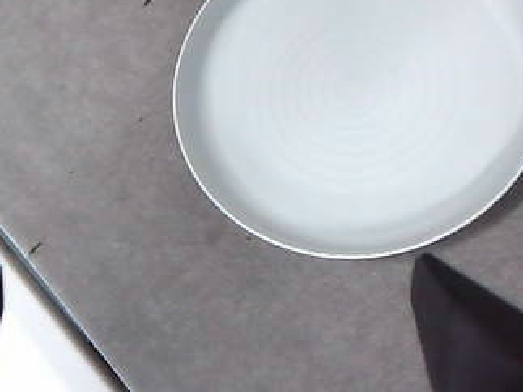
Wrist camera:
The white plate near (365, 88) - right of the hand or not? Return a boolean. true
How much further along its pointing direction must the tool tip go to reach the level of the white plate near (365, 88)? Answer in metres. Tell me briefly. 0.246 m ahead.
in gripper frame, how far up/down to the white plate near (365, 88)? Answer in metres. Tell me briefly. Move the gripper 0.055 m down.
